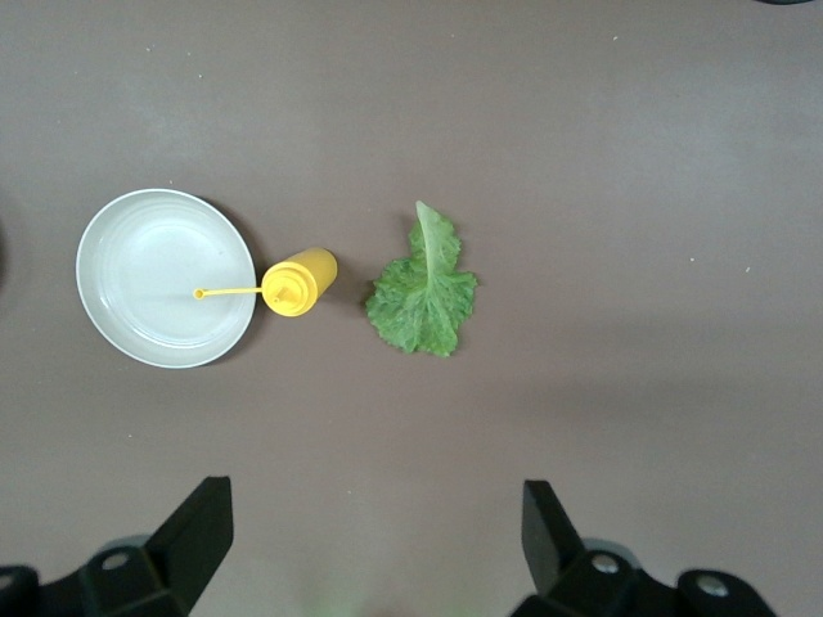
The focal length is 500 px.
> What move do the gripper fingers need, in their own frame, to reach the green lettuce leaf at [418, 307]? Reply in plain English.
Roughly 2 centimetres right, 2 centimetres up and 39 centimetres forward.
